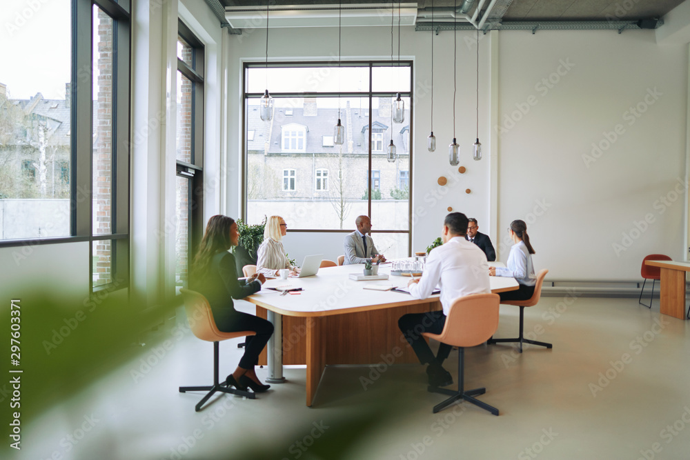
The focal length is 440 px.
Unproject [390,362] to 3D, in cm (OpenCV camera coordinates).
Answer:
(43, 123, 411)

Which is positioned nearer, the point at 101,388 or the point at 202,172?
the point at 101,388

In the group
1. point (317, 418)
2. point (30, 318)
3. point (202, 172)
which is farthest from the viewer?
point (202, 172)

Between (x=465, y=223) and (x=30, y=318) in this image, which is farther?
(x=465, y=223)

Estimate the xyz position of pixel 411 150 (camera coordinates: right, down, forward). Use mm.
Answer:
(1158, -1392, 7695)

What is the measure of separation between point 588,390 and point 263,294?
2.66m

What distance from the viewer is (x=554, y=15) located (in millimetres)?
7160

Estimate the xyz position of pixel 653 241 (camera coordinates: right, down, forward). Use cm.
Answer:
(518, 20, 744)

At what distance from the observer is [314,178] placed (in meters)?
7.79

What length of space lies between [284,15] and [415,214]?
3.76m

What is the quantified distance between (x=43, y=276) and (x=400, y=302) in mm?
2781

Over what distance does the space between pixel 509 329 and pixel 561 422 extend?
249cm

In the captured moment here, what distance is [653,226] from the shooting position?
7.45m

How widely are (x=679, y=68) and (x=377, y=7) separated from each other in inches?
203

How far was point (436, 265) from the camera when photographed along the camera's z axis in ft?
10.5

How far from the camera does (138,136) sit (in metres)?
4.89

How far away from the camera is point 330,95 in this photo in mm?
7719

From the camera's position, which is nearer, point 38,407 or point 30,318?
point 30,318

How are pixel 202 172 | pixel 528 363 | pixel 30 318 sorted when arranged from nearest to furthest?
pixel 30 318 < pixel 528 363 < pixel 202 172

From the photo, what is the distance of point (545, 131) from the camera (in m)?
7.48

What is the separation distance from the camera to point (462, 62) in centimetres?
752

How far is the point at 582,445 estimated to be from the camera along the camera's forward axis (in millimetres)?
2670

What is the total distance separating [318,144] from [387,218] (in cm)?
179
